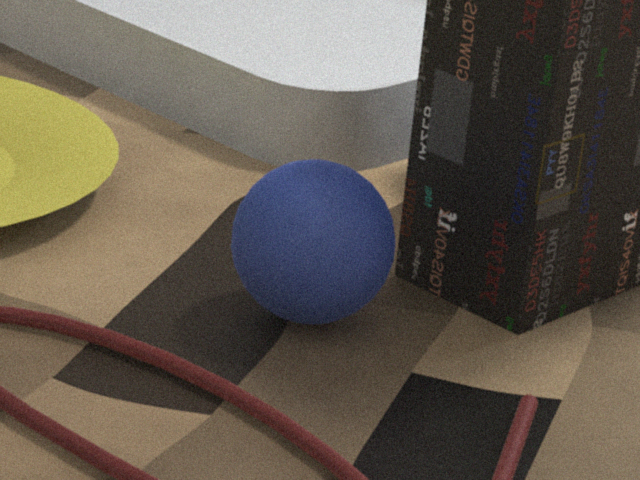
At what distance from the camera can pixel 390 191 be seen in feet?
2.481

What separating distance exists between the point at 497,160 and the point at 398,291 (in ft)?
0.222

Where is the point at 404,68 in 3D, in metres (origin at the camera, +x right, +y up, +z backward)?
(0.041, 0.084, -0.897)

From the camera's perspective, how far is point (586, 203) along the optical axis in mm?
644

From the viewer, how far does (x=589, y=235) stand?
2.140 feet

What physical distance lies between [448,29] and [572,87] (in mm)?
50

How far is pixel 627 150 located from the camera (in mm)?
651

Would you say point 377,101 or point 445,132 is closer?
point 445,132

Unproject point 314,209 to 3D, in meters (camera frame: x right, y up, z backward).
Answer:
(-0.002, 0.010, -0.605)

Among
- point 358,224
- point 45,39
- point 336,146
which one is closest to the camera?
point 358,224

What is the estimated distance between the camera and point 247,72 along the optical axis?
0.767 metres

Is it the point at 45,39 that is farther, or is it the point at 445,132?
the point at 45,39

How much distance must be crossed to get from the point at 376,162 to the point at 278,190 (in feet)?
0.562

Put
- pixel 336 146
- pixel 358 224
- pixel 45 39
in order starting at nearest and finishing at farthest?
1. pixel 358 224
2. pixel 336 146
3. pixel 45 39

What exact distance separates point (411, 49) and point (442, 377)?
1.141 feet

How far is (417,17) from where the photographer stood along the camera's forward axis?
3.212 ft

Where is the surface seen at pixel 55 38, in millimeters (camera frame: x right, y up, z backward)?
(-124, 94, -855)

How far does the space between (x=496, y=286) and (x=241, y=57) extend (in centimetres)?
28.6

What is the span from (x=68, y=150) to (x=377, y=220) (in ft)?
0.568

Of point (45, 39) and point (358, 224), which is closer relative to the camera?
point (358, 224)

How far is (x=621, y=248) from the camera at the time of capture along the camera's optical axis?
671mm

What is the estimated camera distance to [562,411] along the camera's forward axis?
59.5cm

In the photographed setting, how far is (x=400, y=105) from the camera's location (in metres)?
0.776
